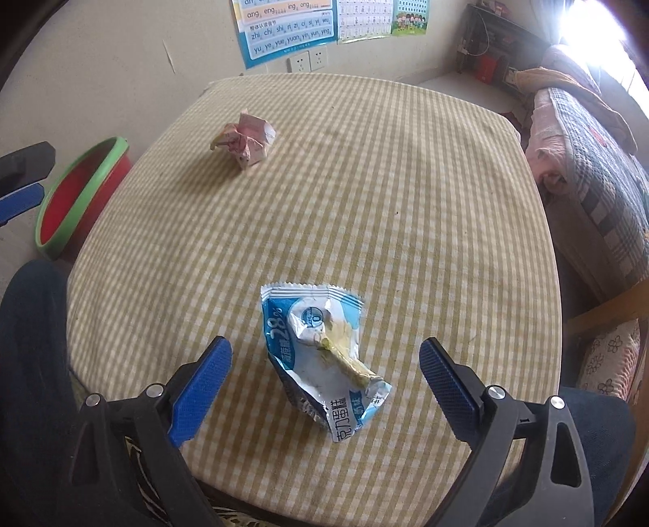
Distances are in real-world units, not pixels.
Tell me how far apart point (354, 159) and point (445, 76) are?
6.317 feet

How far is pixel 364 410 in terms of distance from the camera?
4.32 inches

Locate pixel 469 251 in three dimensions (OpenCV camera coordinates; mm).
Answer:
(118, -18, 180)

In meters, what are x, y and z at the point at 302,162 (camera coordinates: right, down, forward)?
(-0.022, -0.108, 0.226)

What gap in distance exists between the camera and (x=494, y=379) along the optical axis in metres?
0.14

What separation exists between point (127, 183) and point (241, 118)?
0.623 ft

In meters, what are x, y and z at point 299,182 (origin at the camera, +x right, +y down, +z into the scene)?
(-0.024, -0.082, 0.215)

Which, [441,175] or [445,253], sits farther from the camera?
[441,175]

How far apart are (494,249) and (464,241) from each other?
32 millimetres

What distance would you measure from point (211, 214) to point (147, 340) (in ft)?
0.41

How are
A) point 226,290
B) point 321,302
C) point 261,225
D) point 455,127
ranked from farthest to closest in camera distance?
point 455,127 → point 261,225 → point 226,290 → point 321,302

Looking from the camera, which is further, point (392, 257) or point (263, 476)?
point (392, 257)

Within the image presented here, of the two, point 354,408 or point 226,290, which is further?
point 226,290

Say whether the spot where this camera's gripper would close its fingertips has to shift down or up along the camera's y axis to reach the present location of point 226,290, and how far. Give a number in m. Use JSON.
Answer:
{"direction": "up", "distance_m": 0.023}

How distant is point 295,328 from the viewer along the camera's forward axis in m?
0.12

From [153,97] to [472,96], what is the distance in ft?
5.89

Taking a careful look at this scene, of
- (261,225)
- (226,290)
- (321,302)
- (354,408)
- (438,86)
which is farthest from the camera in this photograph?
(438,86)

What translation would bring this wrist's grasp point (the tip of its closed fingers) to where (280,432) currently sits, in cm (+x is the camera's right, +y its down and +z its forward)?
(-2.9, 6.5, 0.5)

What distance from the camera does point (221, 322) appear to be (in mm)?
166

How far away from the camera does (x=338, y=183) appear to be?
21.2cm

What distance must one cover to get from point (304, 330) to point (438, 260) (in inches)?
4.65

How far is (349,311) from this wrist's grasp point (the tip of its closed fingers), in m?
0.02

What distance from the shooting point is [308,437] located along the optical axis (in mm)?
132

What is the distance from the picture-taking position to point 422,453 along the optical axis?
122mm

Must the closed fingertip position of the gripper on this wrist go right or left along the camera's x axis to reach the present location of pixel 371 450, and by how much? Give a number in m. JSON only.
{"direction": "right", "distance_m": 0.028}

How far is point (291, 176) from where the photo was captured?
0.717 ft

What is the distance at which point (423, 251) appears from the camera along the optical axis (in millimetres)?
181
